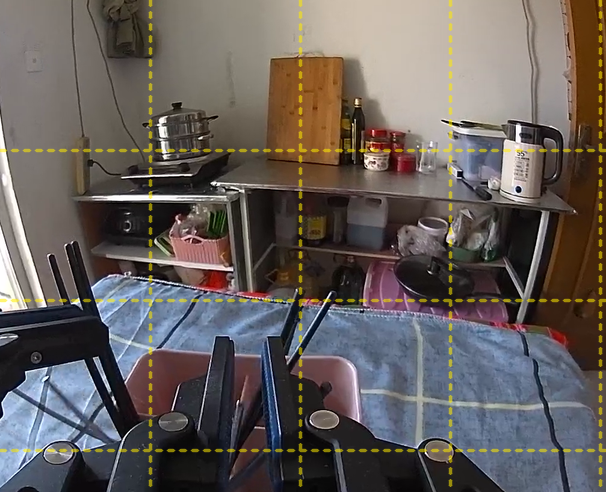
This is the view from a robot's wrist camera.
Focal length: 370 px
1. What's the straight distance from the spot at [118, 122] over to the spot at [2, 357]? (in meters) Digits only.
1.69
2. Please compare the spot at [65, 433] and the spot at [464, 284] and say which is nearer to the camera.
spot at [65, 433]
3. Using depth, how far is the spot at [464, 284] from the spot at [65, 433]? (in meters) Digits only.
1.20
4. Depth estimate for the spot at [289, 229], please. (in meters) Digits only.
1.53
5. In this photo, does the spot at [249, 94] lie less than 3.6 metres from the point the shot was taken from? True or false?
true
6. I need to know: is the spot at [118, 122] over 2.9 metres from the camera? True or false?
false
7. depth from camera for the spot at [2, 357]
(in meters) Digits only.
0.09
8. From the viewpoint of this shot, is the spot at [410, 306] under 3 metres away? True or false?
true
